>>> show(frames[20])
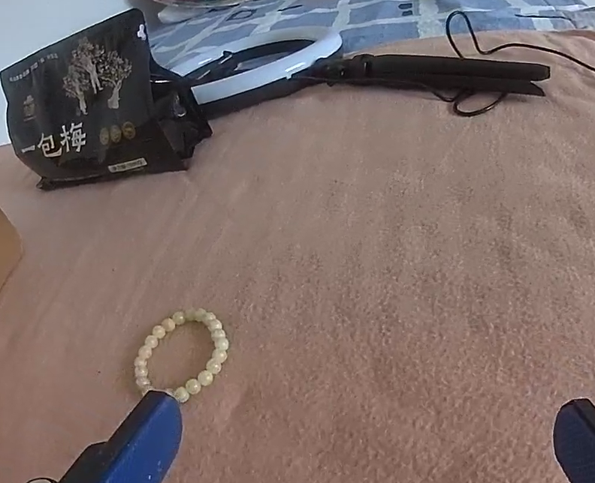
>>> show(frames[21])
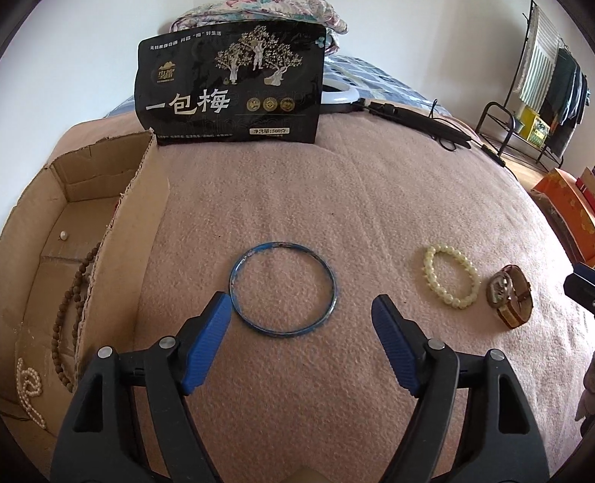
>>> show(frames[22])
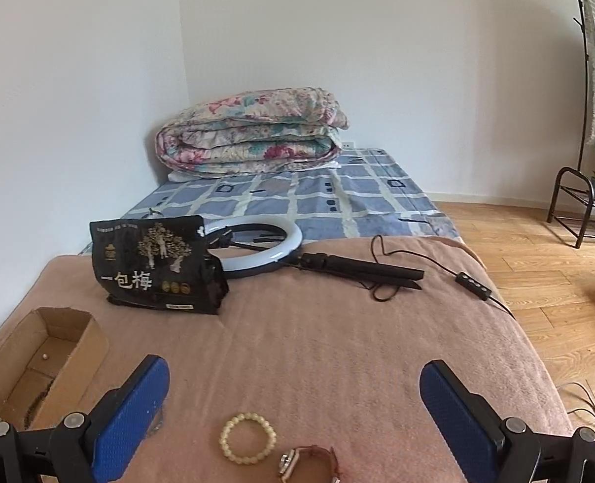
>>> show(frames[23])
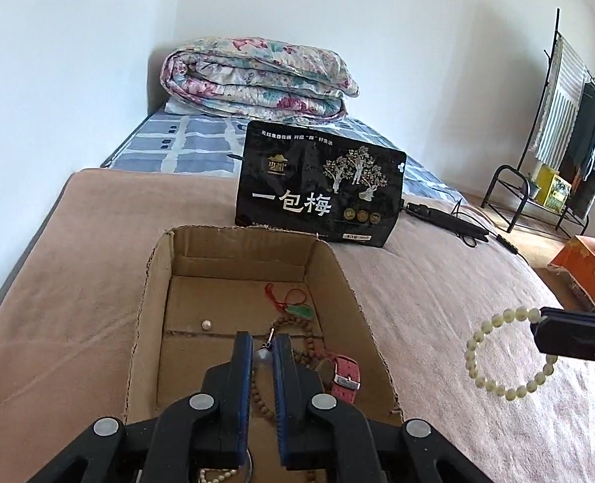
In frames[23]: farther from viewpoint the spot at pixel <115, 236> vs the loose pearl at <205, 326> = the spot at pixel <115, 236>
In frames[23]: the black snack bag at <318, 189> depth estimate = 17 inches
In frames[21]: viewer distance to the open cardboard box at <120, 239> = 4 inches
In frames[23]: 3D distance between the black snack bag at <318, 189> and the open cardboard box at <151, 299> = 11 inches
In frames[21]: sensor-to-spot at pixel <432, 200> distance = 9 inches
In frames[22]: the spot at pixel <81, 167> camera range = 28 inches
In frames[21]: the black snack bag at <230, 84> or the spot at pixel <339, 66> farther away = the spot at pixel <339, 66>
